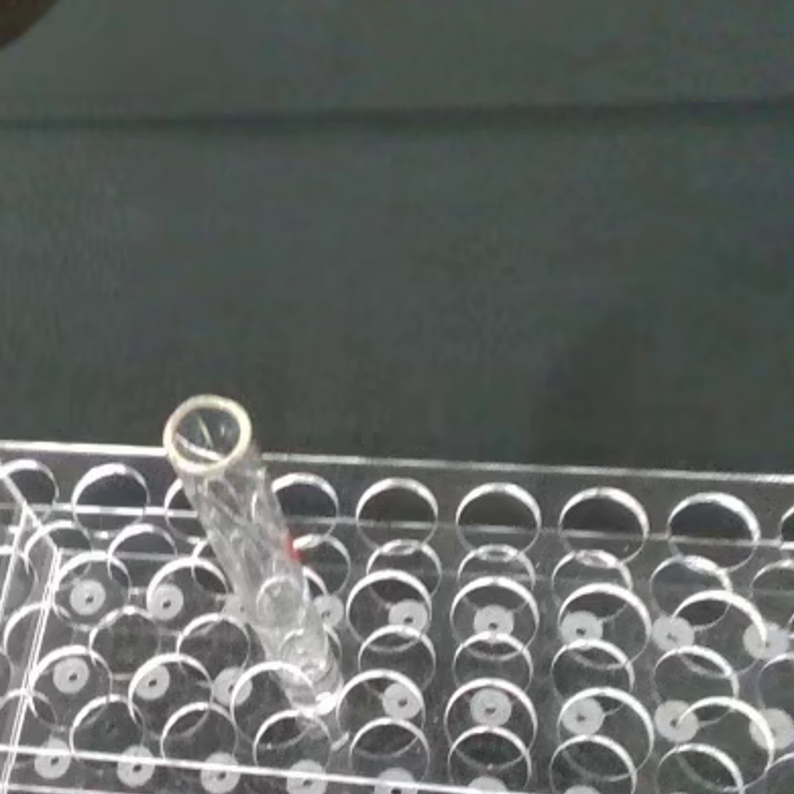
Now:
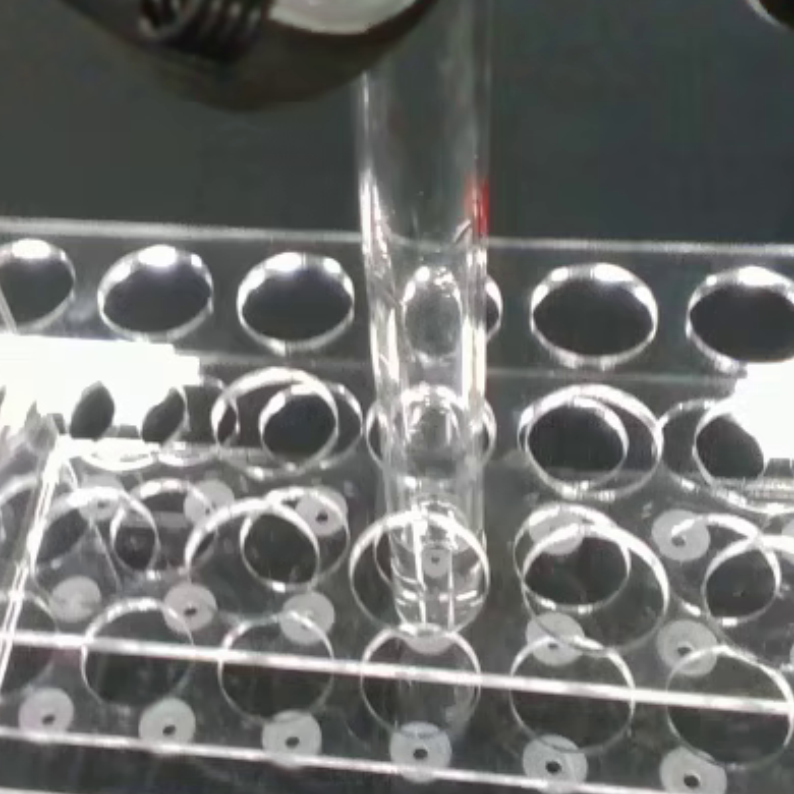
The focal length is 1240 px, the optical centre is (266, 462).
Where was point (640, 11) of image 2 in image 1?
[504, 166]
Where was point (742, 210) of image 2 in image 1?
[564, 351]
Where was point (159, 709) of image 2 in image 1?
[129, 755]
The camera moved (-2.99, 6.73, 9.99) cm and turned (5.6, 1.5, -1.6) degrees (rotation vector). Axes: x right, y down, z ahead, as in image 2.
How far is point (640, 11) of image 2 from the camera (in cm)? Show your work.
Same point in image 1: (504, 166)
Lens distortion: small
With the camera's turn undone = (504, 166) rotated by (-5.6, -1.5, 1.6) degrees = (473, 299)
Disparity in y = 299 - 11 = 288 px
Pixels from centre = 299 - 462 = -163 px
Depth = (focal length * move down - pixels from centre * move ahead) / disparity = (1240 * 6.73 - (-163) * 9.99) / 288 = (8345.2 - (-1628.37)) / 288 = 9973.57 / 288 = 34.6 cm
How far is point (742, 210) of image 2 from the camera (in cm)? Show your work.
Same point in image 1: (564, 351)
Lens distortion: small
With the camera's turn undone = (564, 351) rotated by (-5.6, -1.5, 1.6) degrees = (530, 481)
Disparity in y = 481 - 210 = 271 px
Pixels from centre = 481 - 462 = 19 px
Depth = (focal length * move down - pixels from centre * move ahead) / disparity = (1240 * 6.73 - 19 * 9.99) / 271 = (8345.2 - 189.81) / 271 = 8155.39 / 271 = 30.1 cm
